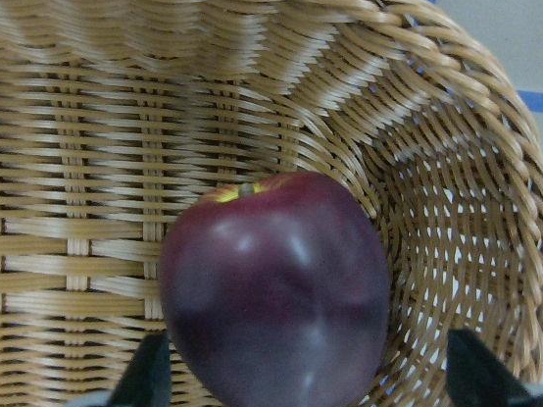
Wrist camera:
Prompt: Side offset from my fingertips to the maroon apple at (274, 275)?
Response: Left by 1.1 cm

